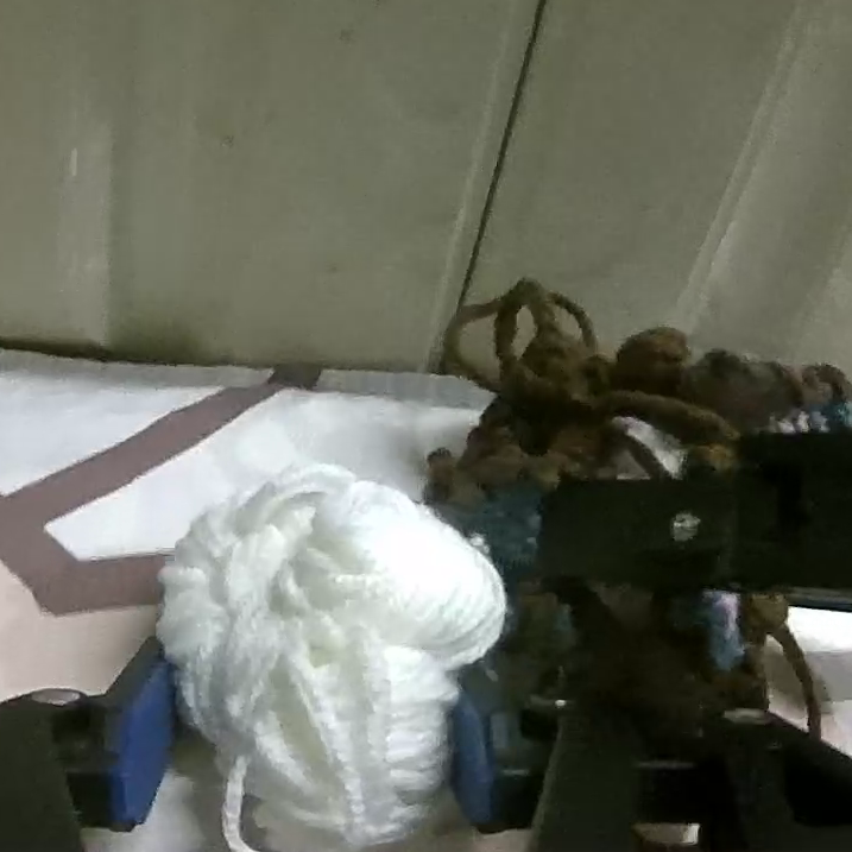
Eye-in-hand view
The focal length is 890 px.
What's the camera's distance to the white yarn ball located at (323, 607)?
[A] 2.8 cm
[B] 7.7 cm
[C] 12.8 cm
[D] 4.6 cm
C
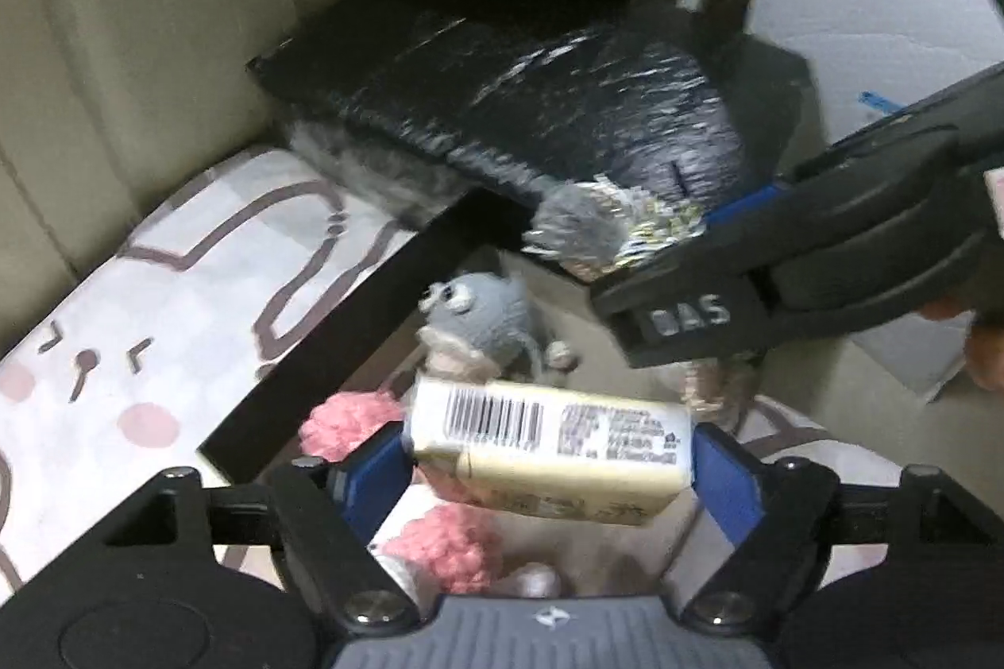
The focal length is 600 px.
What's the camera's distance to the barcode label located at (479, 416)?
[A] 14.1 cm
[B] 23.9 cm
A
